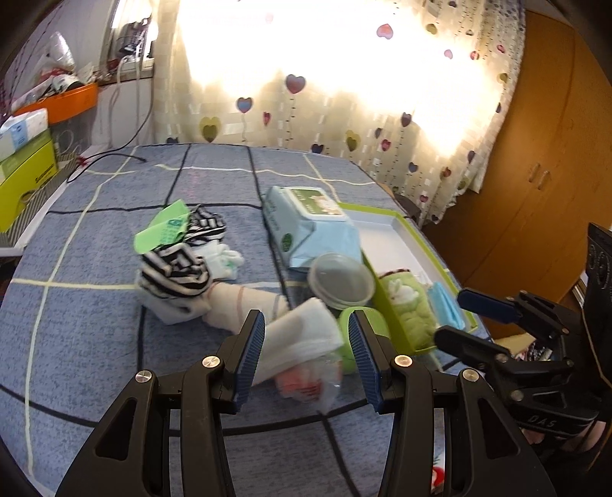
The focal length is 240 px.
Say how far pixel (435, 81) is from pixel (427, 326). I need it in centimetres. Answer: About 94.5 centimeters
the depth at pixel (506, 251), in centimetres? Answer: About 73.9 centimeters
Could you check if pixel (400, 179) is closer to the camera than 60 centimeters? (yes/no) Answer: No
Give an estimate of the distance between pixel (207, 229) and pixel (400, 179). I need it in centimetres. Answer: About 95.3 centimeters
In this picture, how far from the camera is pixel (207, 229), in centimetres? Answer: About 25.3 centimeters
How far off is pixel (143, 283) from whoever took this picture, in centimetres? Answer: About 14.2 centimeters
